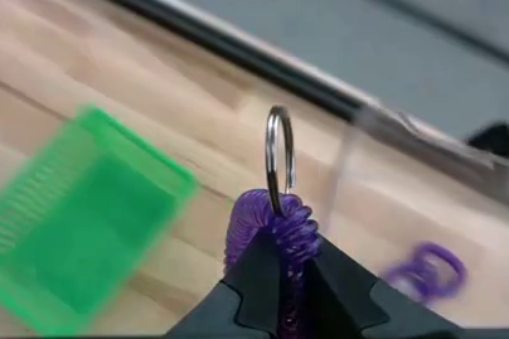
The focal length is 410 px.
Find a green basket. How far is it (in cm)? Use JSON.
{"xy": [69, 218], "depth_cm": 35.3}
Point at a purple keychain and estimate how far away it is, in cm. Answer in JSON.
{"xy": [282, 240], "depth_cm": 9.6}
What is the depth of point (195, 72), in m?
0.421
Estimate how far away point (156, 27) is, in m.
0.433
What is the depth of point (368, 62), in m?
1.531
